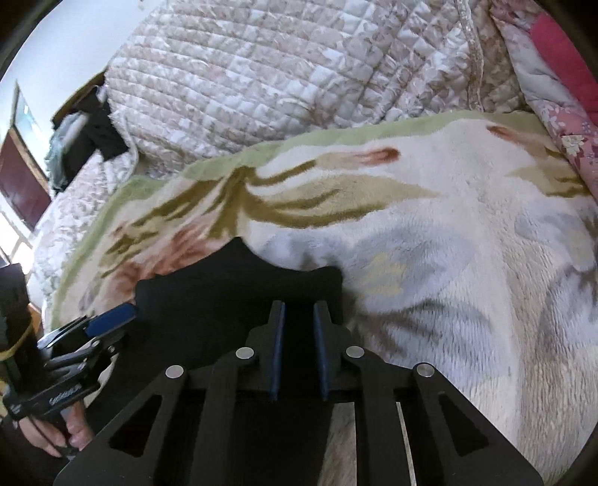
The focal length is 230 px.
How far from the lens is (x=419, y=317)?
0.384 feet

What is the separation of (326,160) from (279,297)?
17.1 cm

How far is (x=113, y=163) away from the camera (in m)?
0.425

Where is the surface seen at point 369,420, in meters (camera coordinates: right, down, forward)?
(0.019, 0.045, 0.047)

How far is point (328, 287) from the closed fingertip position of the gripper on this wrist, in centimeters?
2.4

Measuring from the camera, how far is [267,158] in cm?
31.9

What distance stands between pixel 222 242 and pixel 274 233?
7.1cm

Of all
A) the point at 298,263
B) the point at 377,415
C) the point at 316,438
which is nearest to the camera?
the point at 377,415

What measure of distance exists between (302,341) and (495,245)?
5.80 inches

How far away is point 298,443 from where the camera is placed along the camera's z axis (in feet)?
0.274

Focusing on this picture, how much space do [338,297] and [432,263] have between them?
6.8 cm

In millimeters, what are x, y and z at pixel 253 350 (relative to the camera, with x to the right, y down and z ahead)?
(-16, 36, 78)

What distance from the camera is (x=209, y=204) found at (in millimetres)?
307

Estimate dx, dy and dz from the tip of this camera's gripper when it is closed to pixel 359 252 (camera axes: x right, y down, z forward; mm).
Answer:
(44, -35, 35)

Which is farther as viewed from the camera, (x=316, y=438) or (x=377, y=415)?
(x=316, y=438)

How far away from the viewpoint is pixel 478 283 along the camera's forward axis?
11.2 centimetres

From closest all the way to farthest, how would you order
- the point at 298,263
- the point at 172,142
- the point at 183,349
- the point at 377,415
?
1. the point at 377,415
2. the point at 183,349
3. the point at 298,263
4. the point at 172,142

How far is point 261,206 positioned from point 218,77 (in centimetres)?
29.9

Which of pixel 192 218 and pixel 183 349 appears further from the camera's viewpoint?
pixel 192 218

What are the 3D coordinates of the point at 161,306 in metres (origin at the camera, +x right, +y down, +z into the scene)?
(-0.110, 0.045, 0.159)

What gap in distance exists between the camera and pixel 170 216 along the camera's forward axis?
33.6 cm

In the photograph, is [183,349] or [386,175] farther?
[386,175]

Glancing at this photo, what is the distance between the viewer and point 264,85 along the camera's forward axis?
31.6 cm

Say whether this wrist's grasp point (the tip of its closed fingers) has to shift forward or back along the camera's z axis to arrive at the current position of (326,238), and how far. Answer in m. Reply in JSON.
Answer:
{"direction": "forward", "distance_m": 0.057}

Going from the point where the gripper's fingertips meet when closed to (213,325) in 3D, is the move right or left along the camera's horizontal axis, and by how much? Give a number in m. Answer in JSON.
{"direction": "left", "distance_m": 0.054}

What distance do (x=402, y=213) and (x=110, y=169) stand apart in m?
0.639

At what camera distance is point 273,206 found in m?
0.247
